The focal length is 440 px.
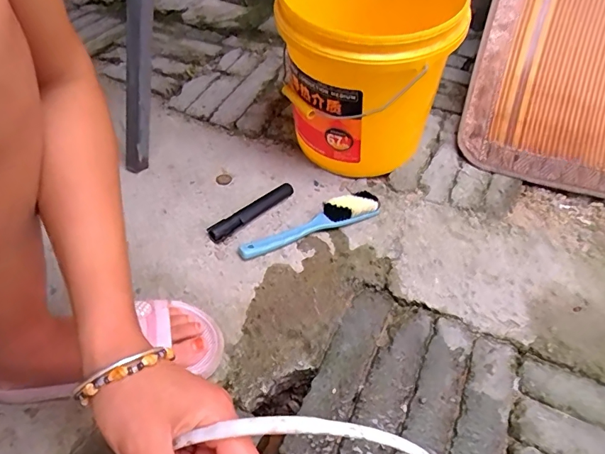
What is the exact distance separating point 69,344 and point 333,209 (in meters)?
0.384

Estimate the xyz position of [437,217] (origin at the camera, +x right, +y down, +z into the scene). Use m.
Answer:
(0.214, -0.015, 0.697)

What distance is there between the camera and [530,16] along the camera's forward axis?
2.793ft

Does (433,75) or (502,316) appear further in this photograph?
(433,75)

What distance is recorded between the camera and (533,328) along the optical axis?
0.560 m

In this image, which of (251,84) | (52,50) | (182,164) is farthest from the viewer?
(251,84)

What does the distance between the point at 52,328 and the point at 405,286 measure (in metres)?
0.413

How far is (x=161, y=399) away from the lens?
0.260 meters

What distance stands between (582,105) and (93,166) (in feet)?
2.896

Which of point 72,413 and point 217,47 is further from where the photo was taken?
point 217,47

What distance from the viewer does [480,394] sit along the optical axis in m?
0.502

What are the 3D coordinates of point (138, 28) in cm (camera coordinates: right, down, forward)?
(-23.2, -28.1, 63.3)

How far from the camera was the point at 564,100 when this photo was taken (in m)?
0.828

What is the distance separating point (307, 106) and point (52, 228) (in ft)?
1.479

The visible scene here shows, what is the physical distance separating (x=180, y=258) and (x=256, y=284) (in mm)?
112

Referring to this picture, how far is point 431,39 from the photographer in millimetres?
565

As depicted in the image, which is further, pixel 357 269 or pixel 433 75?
pixel 433 75

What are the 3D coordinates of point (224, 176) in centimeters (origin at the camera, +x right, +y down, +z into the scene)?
(-12.9, -8.4, 73.8)

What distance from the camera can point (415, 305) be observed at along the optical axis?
581 mm

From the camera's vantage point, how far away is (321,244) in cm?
64.7

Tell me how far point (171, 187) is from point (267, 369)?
1.129ft

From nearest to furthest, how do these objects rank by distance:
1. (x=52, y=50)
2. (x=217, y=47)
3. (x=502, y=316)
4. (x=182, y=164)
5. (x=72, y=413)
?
(x=52, y=50) → (x=72, y=413) → (x=502, y=316) → (x=182, y=164) → (x=217, y=47)

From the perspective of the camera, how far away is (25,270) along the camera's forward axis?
34.6cm
